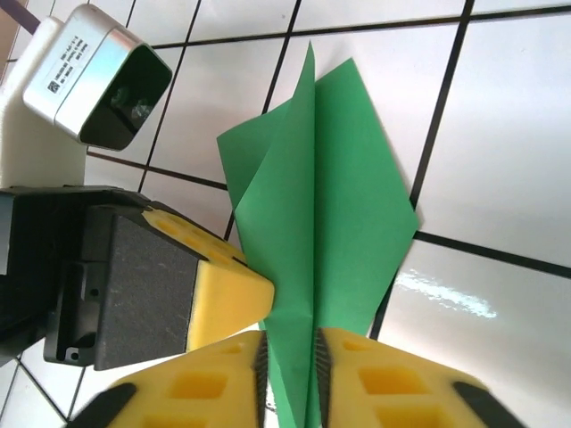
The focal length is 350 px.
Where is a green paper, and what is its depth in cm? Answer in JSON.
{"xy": [326, 218], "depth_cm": 17.7}
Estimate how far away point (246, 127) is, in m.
0.22
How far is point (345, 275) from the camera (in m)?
0.17
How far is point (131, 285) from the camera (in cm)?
12.2
